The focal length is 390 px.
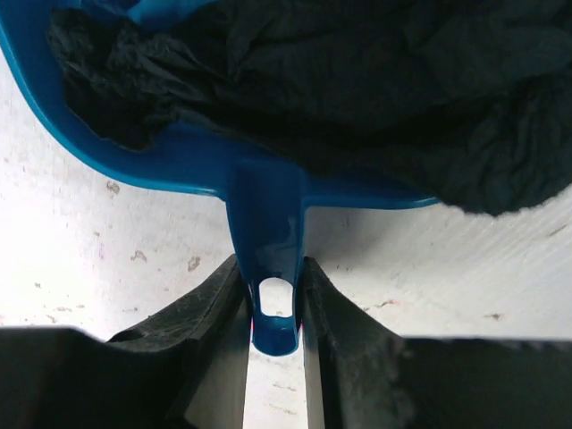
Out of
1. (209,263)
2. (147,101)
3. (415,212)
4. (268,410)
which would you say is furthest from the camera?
(268,410)

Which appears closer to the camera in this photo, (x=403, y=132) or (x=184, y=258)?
(x=403, y=132)

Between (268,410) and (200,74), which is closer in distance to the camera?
(200,74)

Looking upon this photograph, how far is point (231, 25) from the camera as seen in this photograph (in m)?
0.081

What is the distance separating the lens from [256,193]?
4.07 inches

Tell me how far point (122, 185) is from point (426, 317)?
13.2cm

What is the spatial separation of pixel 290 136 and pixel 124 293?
0.138 m

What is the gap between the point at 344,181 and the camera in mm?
99

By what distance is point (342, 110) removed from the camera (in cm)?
8.1

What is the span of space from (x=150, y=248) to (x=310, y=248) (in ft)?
0.218

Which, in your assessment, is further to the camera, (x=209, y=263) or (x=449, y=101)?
(x=209, y=263)

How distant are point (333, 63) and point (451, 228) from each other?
7.6cm

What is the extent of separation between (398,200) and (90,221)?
0.120m

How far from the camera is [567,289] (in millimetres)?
139

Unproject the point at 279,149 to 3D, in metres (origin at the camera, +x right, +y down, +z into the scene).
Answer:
(-0.001, -0.015, 0.089)

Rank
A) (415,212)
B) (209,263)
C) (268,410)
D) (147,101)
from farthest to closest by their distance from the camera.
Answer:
(268,410) → (209,263) → (415,212) → (147,101)

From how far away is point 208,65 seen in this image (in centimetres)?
8.3

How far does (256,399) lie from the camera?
25.0 cm

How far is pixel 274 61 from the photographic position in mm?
79

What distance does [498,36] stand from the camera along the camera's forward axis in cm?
7.0

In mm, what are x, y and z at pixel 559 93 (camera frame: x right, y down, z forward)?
(53, -23, 74)

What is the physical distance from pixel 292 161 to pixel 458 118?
36mm

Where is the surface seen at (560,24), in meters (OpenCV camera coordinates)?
(0.050, -0.034, 0.070)
